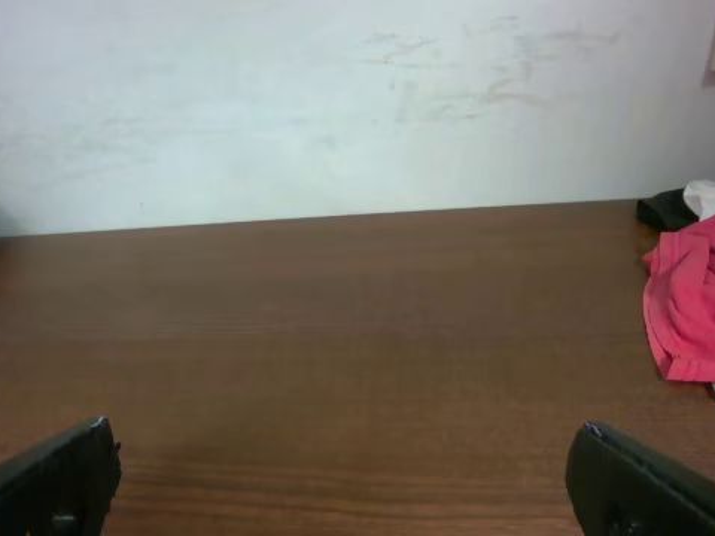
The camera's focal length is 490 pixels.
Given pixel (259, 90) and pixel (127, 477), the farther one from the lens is pixel (259, 90).
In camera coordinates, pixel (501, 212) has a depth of 61.6 centimeters.
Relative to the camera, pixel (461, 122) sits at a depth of 58.6 centimeters.
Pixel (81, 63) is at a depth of 57.7 centimeters.
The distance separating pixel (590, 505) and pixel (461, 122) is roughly 54.9 centimeters.
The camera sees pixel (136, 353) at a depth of 42.3 centimeters.
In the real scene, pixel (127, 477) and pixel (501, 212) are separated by 49.7 centimeters, point to point.
